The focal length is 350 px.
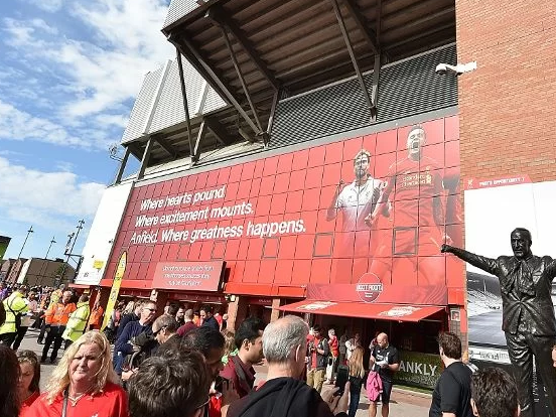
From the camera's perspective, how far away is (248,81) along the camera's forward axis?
2404cm

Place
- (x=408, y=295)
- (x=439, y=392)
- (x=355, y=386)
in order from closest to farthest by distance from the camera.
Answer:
(x=439, y=392) < (x=355, y=386) < (x=408, y=295)

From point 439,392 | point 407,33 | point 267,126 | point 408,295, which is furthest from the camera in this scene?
point 267,126

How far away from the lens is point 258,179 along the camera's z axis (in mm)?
20979

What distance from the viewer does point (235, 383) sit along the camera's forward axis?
9.45 ft

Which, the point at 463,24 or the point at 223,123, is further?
the point at 223,123

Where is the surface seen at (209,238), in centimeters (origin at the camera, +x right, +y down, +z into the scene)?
(-431, 188, 2188)

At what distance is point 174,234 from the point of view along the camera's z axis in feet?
79.4

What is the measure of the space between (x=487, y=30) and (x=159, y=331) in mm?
10545

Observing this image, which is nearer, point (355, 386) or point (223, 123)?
point (355, 386)

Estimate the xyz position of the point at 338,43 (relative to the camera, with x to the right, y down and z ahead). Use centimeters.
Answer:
(324, -877, 1927)

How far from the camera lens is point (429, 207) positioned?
1378cm

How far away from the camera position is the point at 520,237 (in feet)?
16.7

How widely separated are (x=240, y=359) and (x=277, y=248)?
15.2m

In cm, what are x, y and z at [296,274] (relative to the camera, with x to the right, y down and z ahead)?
(88, 320, 1688)

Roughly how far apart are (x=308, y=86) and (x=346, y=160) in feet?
24.1

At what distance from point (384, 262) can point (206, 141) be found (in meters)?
20.9

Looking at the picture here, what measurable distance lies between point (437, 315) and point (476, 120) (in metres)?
6.69

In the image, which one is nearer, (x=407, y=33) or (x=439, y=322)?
(x=439, y=322)

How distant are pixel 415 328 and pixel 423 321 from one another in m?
0.44

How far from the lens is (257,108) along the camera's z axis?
24.9 metres

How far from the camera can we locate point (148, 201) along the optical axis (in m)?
27.8

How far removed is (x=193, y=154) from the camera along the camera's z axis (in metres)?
26.9
